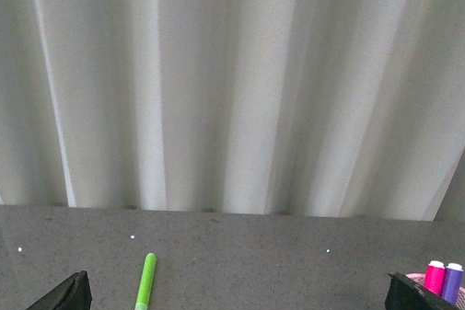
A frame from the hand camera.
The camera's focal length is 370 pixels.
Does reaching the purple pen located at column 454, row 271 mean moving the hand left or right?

right

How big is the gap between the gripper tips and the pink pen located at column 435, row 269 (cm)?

35.2 centimeters

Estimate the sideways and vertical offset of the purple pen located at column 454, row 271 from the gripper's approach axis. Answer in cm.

right by 23.8 centimeters and down by 16.0 centimeters

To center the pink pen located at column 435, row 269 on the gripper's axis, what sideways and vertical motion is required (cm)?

right by 22.8 centimeters and down by 16.6 centimeters

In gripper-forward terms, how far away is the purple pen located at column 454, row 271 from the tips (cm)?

19.9 centimeters

